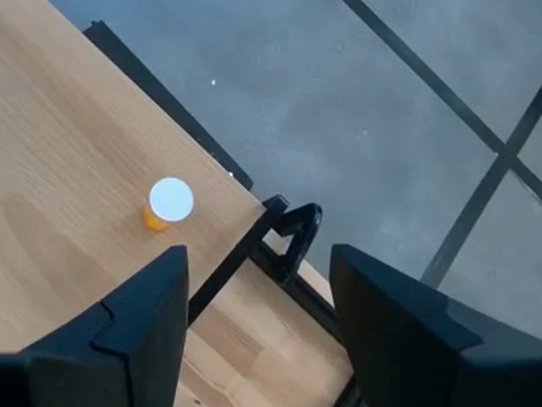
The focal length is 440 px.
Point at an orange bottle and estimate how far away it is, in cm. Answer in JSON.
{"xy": [169, 204], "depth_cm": 25.8}
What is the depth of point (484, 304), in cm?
159.0
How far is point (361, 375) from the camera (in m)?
0.09
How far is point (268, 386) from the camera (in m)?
0.47
